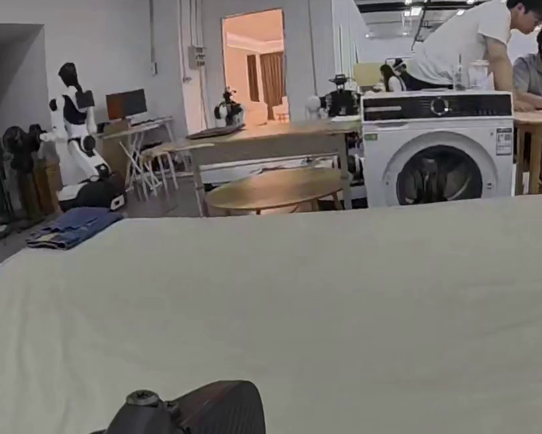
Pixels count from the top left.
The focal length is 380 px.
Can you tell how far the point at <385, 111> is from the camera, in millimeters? 1297 millimeters
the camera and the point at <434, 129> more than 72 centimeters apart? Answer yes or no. yes
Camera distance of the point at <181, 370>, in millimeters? 462 millimeters
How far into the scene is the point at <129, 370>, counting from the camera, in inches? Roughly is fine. 19 inches
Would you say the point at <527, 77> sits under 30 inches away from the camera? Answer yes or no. no
